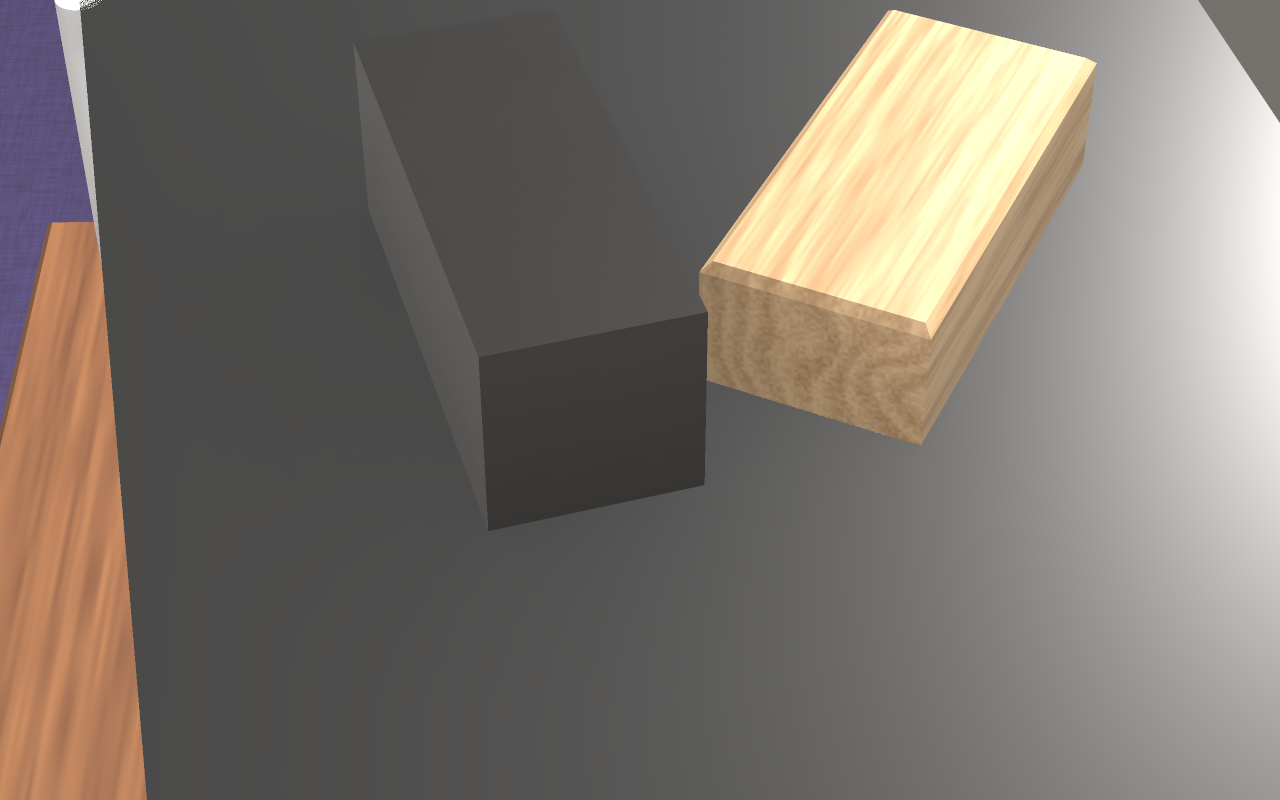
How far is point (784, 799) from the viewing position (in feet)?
1.06

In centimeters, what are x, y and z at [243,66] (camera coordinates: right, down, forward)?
(-6.7, -5.7, 44.3)

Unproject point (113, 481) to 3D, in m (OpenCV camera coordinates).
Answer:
(-0.156, 0.024, 0.771)

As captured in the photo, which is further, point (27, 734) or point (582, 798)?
point (27, 734)

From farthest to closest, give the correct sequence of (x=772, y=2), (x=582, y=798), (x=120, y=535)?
(x=120, y=535) > (x=772, y=2) > (x=582, y=798)

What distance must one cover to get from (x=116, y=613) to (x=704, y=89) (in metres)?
0.35

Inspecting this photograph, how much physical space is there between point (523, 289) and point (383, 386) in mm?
42

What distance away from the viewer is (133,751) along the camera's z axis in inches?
27.31

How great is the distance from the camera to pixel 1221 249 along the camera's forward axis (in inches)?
15.96

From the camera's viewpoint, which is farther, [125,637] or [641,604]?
[125,637]

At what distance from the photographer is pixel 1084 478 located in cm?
36.7

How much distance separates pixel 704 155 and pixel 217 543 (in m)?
0.11

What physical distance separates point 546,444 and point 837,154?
0.07 m

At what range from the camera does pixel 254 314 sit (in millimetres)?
394

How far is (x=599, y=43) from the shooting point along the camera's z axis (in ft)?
1.47

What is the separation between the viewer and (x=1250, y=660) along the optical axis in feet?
1.12

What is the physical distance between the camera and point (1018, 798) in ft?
1.06

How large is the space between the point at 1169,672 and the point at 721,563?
0.201ft

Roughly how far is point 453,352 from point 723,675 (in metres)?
0.06

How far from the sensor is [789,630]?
345mm

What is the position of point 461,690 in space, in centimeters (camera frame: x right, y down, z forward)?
(-2.3, 3.8, 33.7)

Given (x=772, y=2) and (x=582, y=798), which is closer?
(x=582, y=798)

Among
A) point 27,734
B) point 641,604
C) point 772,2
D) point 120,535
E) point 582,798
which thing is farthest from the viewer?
point 120,535
